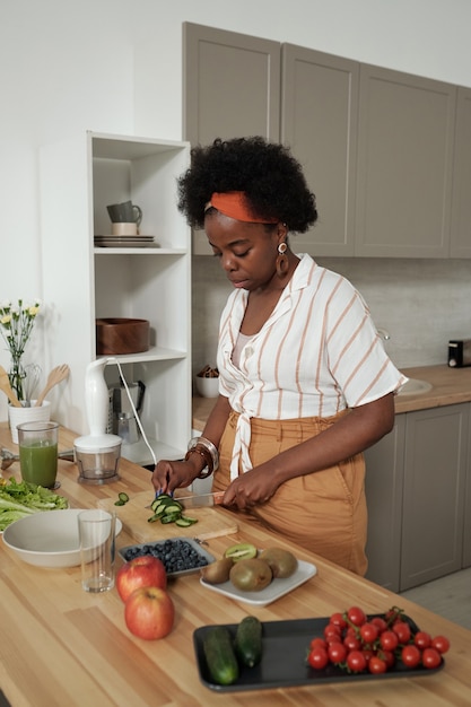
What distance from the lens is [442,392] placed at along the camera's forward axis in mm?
3059

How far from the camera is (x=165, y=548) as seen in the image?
136 cm

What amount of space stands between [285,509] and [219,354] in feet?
1.37

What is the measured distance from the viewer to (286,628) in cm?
109

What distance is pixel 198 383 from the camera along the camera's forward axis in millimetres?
2926

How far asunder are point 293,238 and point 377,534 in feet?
3.92

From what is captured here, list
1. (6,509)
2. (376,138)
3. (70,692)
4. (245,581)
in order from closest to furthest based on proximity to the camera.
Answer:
(70,692) < (245,581) < (6,509) < (376,138)

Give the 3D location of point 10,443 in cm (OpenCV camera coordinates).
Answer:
(-71, 28, 230)

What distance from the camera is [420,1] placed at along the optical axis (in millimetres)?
3553

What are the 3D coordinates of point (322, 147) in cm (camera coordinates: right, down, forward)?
(33, -79, 281)

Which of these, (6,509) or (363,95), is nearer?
(6,509)

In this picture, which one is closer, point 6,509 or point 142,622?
point 142,622

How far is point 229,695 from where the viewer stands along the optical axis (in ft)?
3.18

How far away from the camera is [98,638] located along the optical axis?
3.66 ft

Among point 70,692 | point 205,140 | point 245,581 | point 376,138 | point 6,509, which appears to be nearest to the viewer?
point 70,692

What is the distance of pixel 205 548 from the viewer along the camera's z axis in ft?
4.77

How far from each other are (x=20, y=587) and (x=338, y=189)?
2071mm

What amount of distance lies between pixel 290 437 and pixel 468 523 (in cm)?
187

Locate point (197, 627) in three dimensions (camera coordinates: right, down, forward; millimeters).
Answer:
(-60, 431, 1150)

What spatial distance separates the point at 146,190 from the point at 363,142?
0.92 metres

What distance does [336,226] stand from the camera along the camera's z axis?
9.54 ft

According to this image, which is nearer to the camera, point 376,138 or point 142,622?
point 142,622

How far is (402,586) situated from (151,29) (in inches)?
94.6
